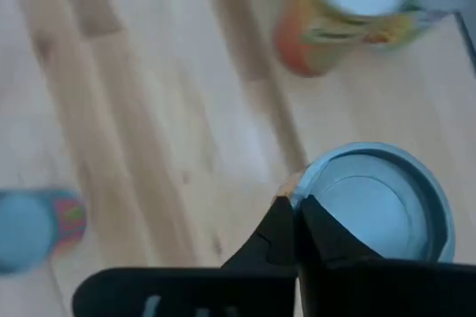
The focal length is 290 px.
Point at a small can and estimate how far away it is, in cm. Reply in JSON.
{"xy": [28, 221], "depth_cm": 21.6}
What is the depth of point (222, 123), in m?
0.293
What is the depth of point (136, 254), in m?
0.272
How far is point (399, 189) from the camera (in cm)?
12.1
